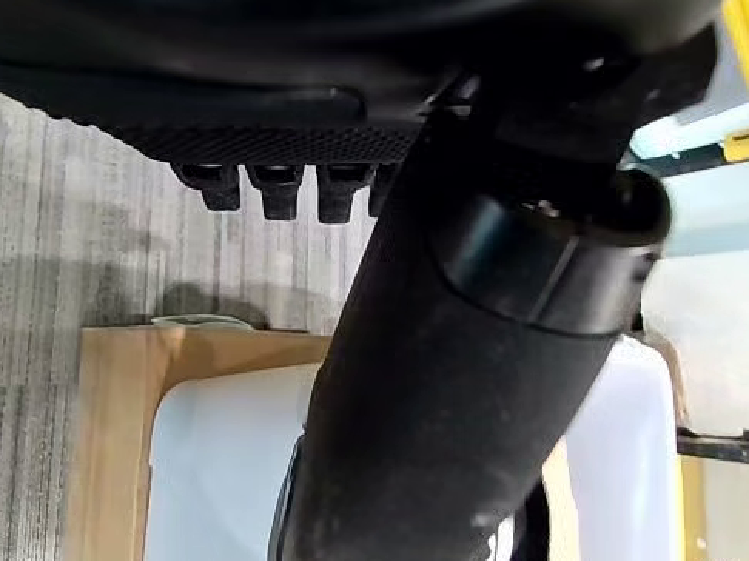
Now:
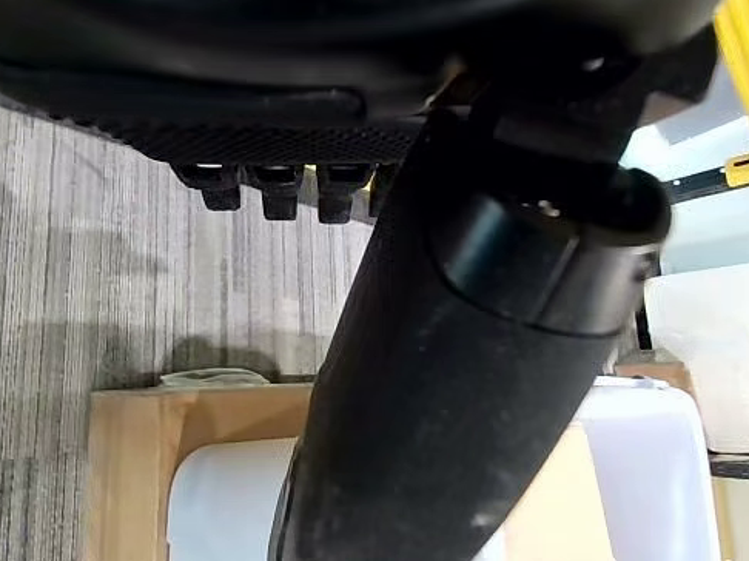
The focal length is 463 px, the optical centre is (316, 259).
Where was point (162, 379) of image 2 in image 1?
[152, 321]
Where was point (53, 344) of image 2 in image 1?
[45, 279]
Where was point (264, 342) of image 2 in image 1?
[256, 294]
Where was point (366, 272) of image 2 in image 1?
on the gripper
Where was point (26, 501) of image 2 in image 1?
[17, 427]
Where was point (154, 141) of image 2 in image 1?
on the gripper
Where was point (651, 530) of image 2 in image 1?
[614, 486]
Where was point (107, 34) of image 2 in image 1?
on the gripper
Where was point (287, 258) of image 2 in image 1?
hidden
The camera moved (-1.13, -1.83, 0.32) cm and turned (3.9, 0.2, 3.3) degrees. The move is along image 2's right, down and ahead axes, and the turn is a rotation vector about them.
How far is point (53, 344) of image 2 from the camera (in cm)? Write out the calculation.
Match in image 1: (45, 279)
Lens distortion: small
Corrected for the turn = (45, 279) rotated by (-3.9, -0.2, -3.3) degrees = (44, 327)
Parallax in y = 327 − 344 = -17 px
Pixels from centre = 327 − 259 = 68 px
Depth = (focal length × move down − pixels from centre × move ahead) ÷ parallax = (463 × (-1.83) − 68 × 0.32) ÷ (-17) = (-847.29 − 21.76) ÷ (-17) = -869.05 ÷ (-17) = 51.1 cm
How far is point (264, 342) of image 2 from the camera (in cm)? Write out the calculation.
Match in image 1: (256, 294)
Lens distortion: small
Corrected for the turn = (256, 294) rotated by (-3.9, -0.2, -3.3) degrees = (257, 329)
Parallax in y = 329 − 342 = -13 px
Pixels from centre = 329 − 259 = 70 px
Depth = (focal length × move down − pixels from centre × move ahead) ÷ parallax = (463 × (-1.83) − 70 × 0.32) ÷ (-13) = (-847.29 − 22.4) ÷ (-13) = -869.69 ÷ (-13) = 66.9 cm
